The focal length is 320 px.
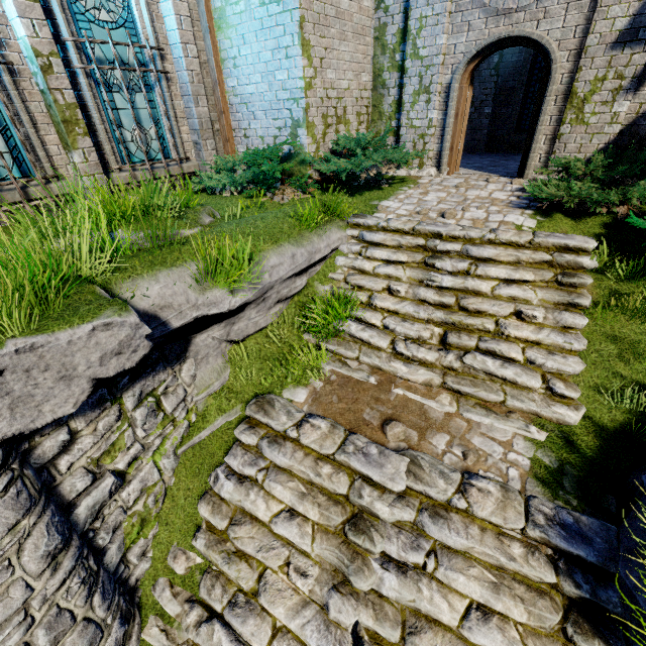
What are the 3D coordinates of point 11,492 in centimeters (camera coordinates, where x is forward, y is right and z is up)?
(300, -289, -157)

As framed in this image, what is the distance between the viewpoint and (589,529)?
11.4 feet

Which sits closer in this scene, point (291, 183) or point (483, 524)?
point (483, 524)

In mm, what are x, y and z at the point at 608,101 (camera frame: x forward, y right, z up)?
(6535, 5769, 4483)

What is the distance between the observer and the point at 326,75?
7.78 meters

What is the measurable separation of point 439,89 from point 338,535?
990cm

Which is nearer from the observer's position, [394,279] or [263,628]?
[263,628]

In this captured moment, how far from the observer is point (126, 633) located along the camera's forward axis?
13.0 feet

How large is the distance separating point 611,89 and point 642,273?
4255mm

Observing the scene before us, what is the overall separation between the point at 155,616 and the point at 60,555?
1.75 m

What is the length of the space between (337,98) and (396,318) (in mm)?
6302

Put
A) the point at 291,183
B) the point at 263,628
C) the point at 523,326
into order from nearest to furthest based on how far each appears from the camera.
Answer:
the point at 263,628 < the point at 523,326 < the point at 291,183

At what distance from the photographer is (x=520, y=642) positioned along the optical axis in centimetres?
320

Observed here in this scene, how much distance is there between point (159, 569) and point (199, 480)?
1168mm

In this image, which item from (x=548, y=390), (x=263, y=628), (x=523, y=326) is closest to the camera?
(x=263, y=628)

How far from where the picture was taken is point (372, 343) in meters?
5.67

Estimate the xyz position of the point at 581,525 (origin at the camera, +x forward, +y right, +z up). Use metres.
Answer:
(3.52, 2.82, -2.20)

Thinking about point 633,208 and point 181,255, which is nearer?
point 181,255

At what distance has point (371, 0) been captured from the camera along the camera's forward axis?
8.26 m

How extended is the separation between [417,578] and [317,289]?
4.75 meters

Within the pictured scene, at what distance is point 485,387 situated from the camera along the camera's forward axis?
483 cm

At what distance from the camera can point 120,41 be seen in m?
6.65

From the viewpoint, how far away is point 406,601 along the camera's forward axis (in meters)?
3.54
